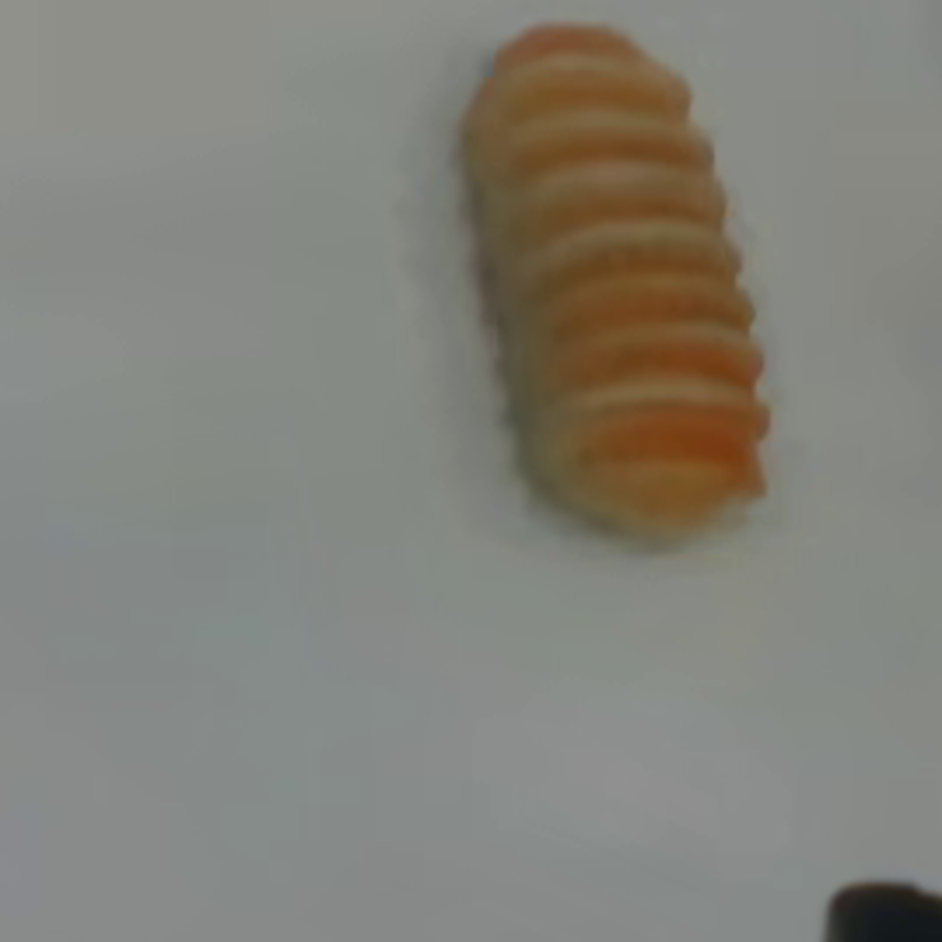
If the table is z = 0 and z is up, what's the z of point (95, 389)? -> Its height is 0.0cm.
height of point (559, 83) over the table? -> Its height is 3.4cm.
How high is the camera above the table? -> It's 47.7cm up.
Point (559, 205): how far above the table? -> Its height is 3.5cm.
